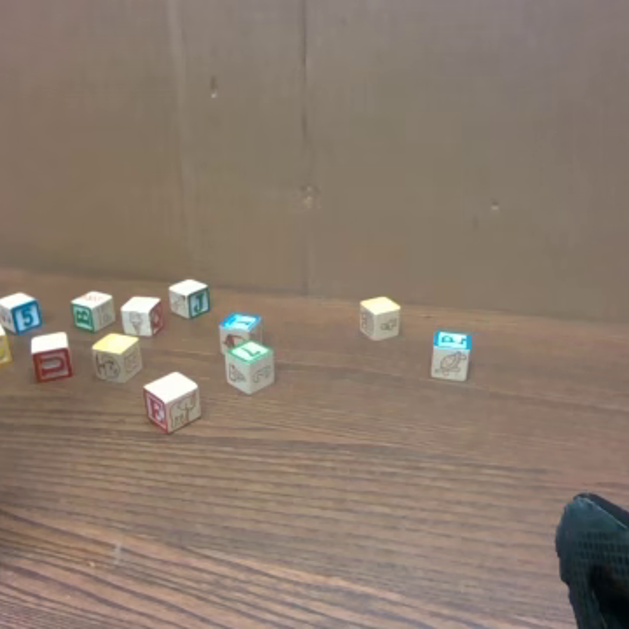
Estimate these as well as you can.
**I'm about to grab the lettered cube at [172, 392]. How wide is it? (Unit: inches) Number only.**
1.6

**At what distance from the camera does the lettered cube at [172, 392] appear? (Unit: inches) Number only.**
16.6

